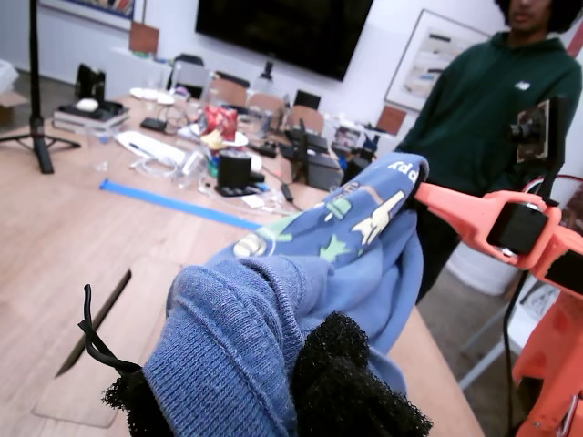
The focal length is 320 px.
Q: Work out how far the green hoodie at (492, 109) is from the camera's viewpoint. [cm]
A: 97.8 cm, roughly.
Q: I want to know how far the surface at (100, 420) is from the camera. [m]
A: The surface at (100, 420) sits about 0.363 m away.
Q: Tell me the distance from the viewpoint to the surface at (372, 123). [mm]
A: It's 3406 mm away.
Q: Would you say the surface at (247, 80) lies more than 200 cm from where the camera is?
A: yes
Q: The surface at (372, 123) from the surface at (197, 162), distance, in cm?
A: Somewhere around 282.9 cm.
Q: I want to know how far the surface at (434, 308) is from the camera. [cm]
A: 188.8 cm.
